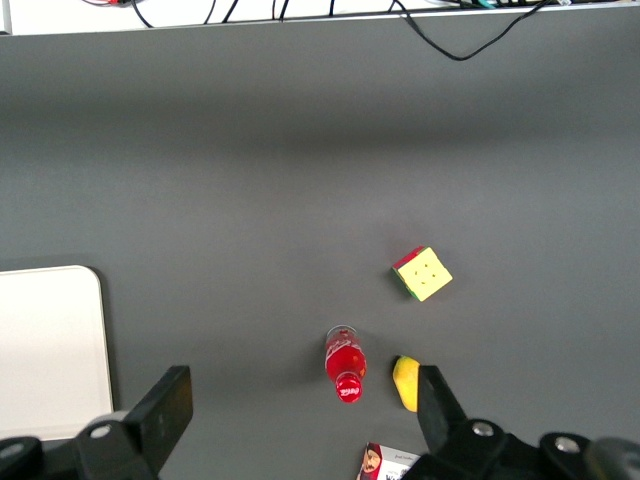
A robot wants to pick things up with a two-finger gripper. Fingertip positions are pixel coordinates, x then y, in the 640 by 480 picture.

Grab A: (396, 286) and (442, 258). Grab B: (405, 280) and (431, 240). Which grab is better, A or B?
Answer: A

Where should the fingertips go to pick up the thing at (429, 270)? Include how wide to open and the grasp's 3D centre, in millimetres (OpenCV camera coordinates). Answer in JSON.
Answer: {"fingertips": [[398, 287], [440, 257]], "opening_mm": 77, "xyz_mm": [140, 47, 570]}

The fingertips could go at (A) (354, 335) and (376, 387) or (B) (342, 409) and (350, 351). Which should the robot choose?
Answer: B

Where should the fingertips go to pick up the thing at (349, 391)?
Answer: [[325, 378], [367, 371]]

